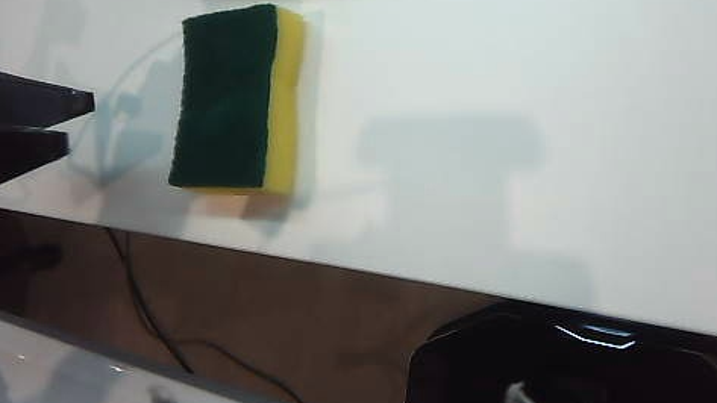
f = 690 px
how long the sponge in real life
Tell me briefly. Roughly 10 cm.
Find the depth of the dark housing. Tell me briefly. About 92 cm.
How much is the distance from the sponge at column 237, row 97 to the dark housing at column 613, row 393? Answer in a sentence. They're about 75 cm apart.
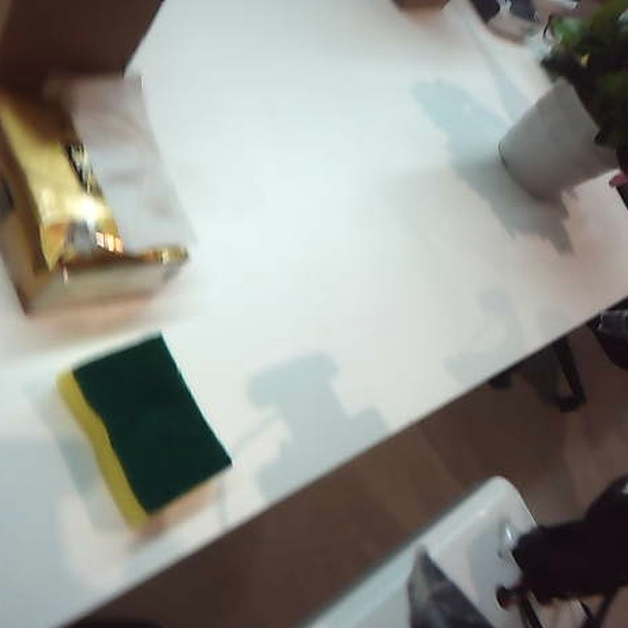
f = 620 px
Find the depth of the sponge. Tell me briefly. About 38 cm.
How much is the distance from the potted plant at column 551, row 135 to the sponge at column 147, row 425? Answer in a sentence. They're about 76 cm apart.
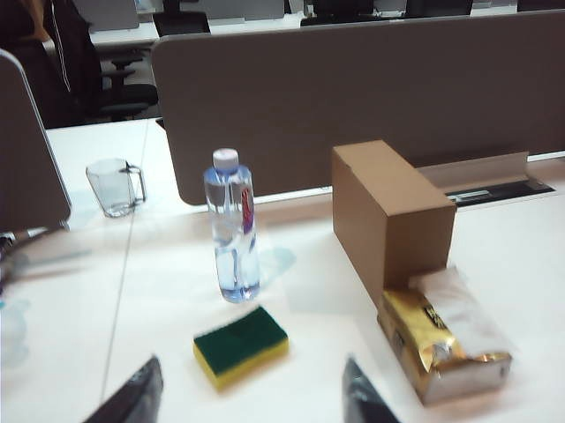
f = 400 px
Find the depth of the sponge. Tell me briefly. About 50 cm.
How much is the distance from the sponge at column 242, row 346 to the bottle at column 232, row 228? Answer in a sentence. They're about 15 cm apart.
